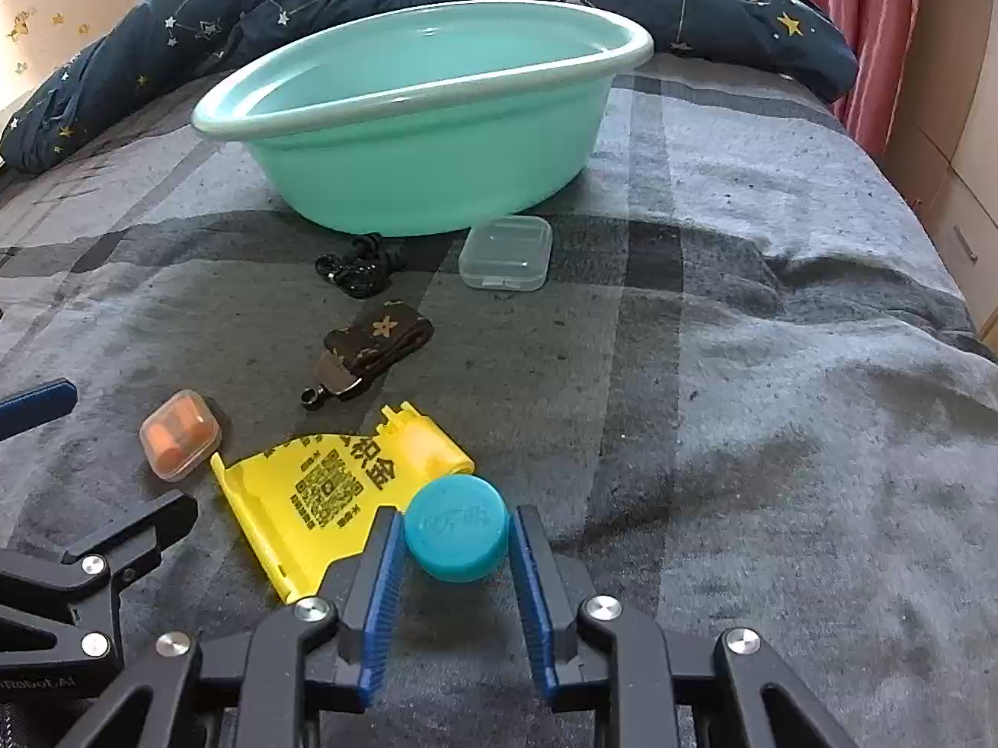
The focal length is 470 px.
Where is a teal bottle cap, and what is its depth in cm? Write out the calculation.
Pixel: (459, 516)
Endpoints: (456, 474), (456, 582)
Span in the image = 582 − 474 = 108 px
True span ≈ 3.0 cm
Distance = focal length × true span / span in the image = 470 × 3.0 / 108 = 13.1 cm
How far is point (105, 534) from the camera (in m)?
0.109
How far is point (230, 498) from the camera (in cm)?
15.1
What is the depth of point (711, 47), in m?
0.389
